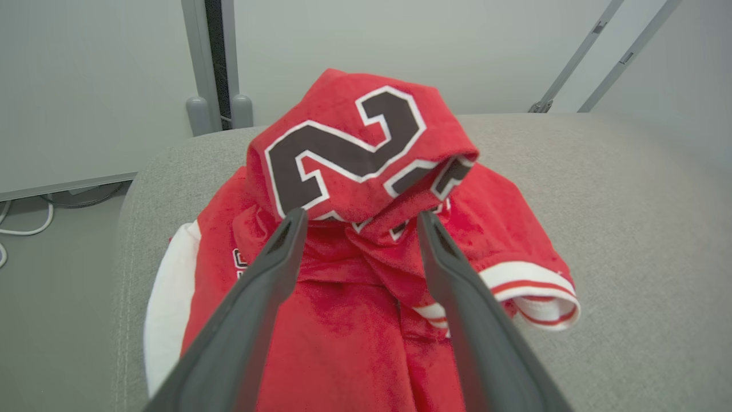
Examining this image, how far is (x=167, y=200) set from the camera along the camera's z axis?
235mm

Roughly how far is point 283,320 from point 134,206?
0.659 feet

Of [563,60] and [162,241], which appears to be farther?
[563,60]

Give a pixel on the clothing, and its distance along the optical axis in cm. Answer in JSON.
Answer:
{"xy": [343, 320], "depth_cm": 13.0}

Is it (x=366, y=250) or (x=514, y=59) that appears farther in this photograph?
(x=514, y=59)

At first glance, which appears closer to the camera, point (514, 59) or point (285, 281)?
point (285, 281)

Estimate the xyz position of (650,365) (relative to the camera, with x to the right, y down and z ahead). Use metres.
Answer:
(0.229, 0.130, 0.206)

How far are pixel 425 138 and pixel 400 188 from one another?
0.022 m

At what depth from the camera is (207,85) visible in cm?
50.9

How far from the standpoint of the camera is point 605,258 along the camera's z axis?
0.274 meters

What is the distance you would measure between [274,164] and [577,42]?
111.7 centimetres

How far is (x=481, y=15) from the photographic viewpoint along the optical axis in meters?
0.631

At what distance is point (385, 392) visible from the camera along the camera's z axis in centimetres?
11.1

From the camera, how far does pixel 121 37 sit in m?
0.397

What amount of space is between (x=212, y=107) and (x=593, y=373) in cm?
66.0

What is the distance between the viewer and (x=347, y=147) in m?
0.125

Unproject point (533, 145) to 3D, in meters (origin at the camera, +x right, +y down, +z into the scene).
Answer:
(0.257, -0.089, 0.416)

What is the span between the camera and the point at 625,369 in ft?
0.653
